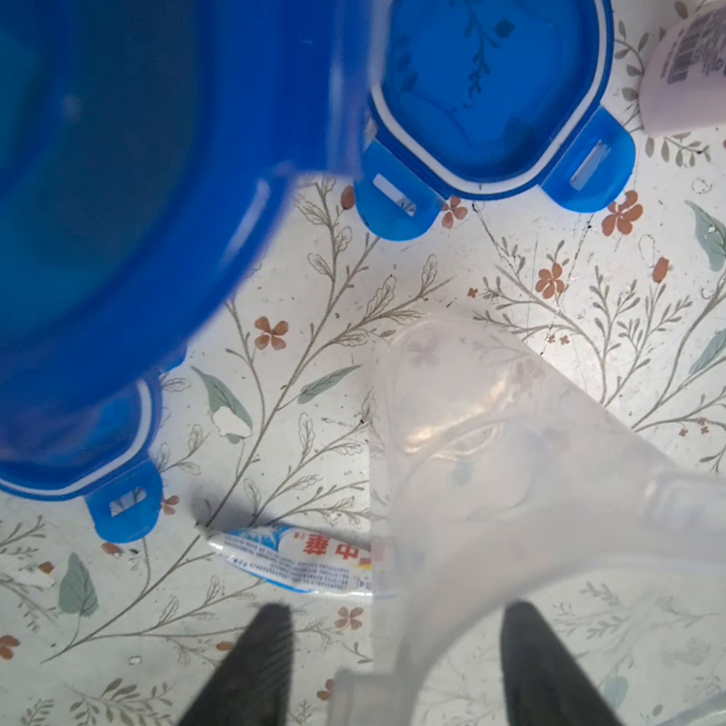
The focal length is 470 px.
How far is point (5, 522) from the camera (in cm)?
20.2
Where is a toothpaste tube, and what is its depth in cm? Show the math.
Position in the image: (307, 563)
Edges: (209, 541), (370, 575)
Size in the image = sqrt((370 - 209)^2 + (575 - 541)^2) = 165 px
Physical size: about 7.3 cm
Distance = focal length * physical size / size in the image = 470 * 7.3 / 165 = 20.8 cm
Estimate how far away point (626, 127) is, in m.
0.171
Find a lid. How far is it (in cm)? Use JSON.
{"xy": [486, 97], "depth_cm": 16.1}
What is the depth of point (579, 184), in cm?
17.3
